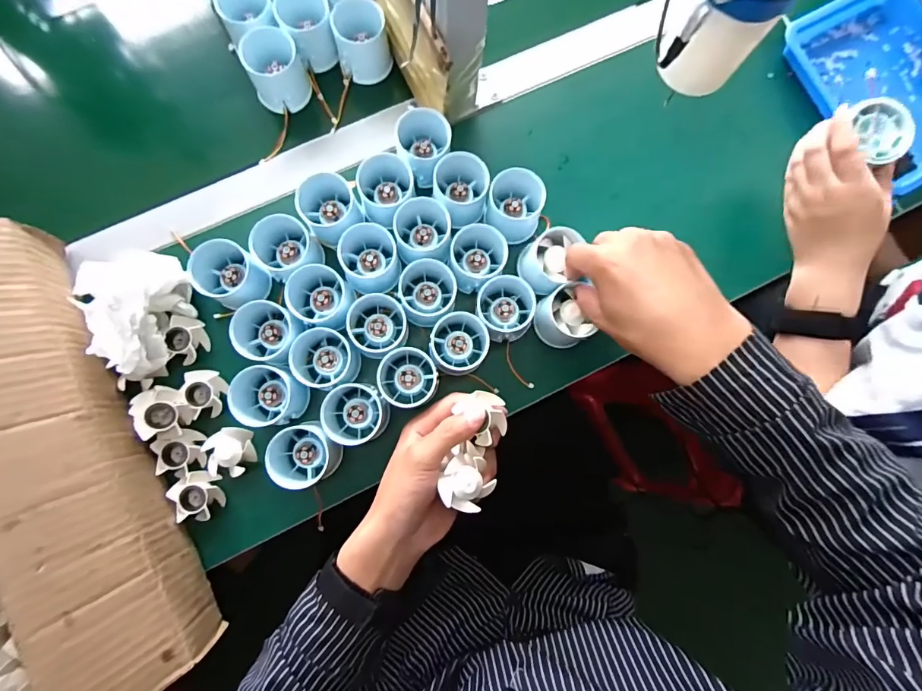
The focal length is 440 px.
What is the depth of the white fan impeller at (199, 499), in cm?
39.2
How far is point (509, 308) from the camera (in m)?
0.396
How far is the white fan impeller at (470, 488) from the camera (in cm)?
34.7
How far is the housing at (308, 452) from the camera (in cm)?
39.2
